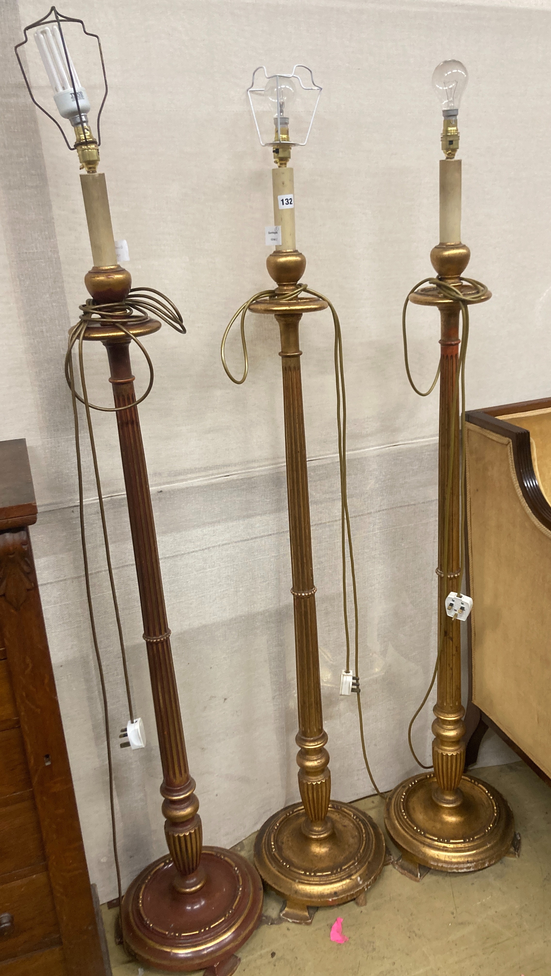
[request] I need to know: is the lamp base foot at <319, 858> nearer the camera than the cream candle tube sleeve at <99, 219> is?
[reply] no
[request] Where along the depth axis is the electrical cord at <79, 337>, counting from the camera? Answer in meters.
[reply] The camera is 1.875 meters from the electrical cord at <79, 337>.
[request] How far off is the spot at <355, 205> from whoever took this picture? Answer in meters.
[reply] 2.221 meters or so.
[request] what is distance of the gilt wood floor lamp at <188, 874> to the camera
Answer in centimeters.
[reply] The gilt wood floor lamp at <188, 874> sits about 223.7 centimeters away.
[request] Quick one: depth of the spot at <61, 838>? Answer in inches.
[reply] It's 73.5 inches away.
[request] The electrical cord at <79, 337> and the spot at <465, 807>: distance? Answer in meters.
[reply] The distance is about 1.358 meters.
